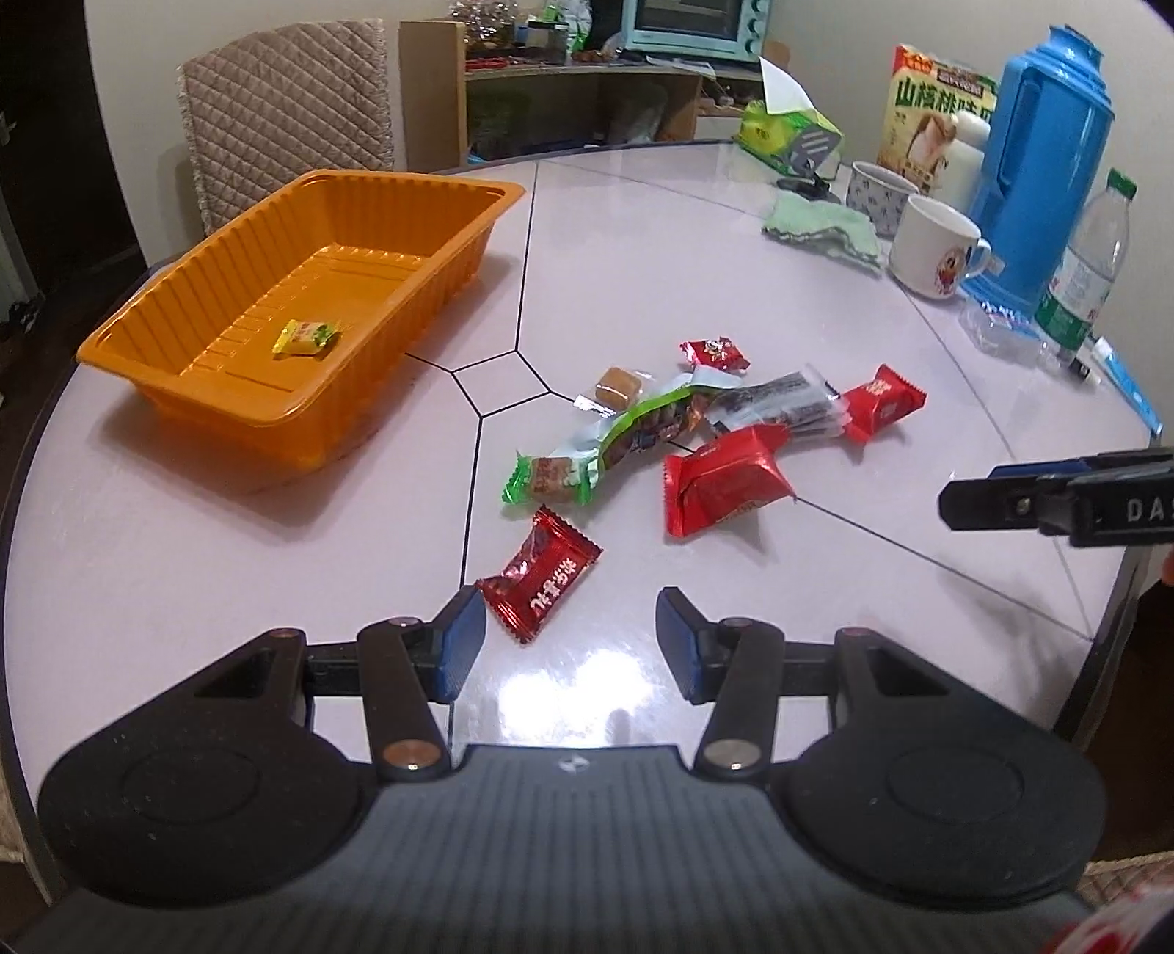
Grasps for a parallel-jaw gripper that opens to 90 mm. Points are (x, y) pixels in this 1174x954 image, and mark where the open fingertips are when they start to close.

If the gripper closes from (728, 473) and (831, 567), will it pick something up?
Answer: No

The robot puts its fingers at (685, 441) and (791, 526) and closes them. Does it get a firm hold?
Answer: Yes

